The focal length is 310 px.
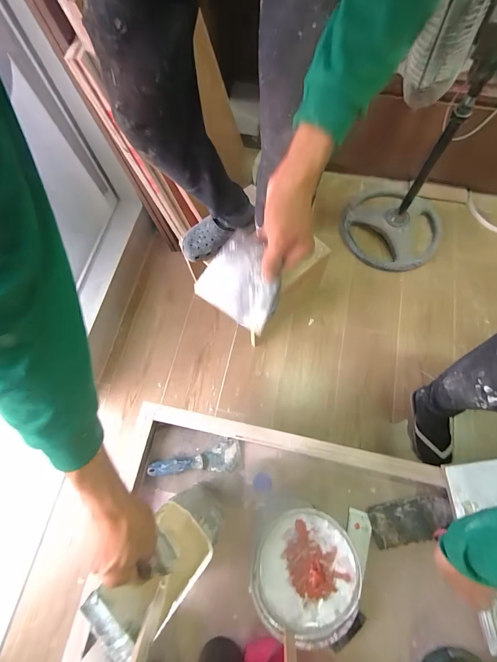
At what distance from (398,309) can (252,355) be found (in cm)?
58.6

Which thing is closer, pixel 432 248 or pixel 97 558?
pixel 97 558

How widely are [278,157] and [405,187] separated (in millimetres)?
1089

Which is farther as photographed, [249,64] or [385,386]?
[249,64]

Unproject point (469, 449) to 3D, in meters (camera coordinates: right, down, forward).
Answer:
(0.703, 0.377, 0.978)

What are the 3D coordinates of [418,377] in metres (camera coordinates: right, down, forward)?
(0.596, 0.163, 1.077)

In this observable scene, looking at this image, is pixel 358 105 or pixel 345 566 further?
pixel 345 566

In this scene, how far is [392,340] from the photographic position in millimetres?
1137

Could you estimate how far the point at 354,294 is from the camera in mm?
1197

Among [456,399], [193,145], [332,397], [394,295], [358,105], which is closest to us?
[358,105]

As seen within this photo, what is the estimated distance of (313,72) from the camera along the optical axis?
0.309 metres

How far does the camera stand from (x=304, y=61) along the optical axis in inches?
14.93

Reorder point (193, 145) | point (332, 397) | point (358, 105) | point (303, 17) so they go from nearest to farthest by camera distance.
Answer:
point (358, 105)
point (303, 17)
point (193, 145)
point (332, 397)

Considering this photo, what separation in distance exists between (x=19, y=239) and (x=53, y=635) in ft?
3.913

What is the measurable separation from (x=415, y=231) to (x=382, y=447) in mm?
858

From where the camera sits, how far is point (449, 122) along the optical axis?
878 millimetres

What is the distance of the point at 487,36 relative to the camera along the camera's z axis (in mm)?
689

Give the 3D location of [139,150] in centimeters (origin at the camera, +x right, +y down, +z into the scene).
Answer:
(-19.4, -32.2, 54.8)

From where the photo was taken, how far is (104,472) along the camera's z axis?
303mm

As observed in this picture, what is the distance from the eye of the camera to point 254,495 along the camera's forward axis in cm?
65.3

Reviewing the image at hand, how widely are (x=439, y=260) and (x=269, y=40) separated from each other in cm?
110.8

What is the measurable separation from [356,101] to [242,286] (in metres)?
0.225

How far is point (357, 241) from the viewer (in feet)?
4.129
